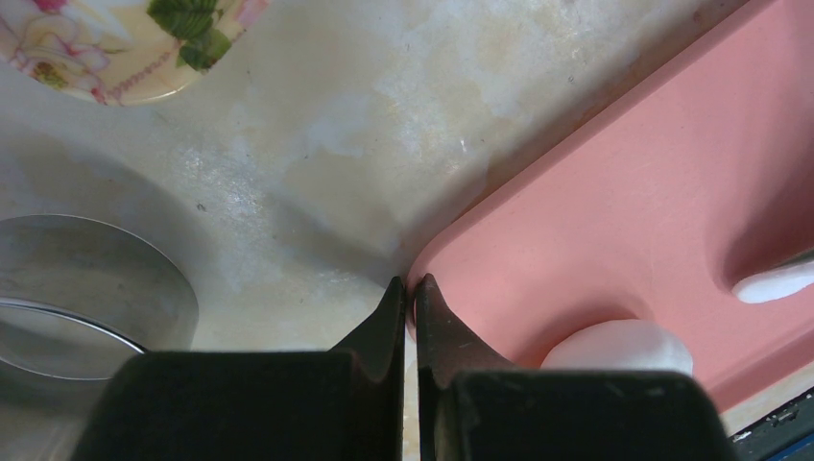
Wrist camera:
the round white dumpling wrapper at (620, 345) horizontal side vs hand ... Right.
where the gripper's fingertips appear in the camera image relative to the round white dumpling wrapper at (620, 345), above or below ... Above.
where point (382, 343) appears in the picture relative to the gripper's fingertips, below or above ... Below.
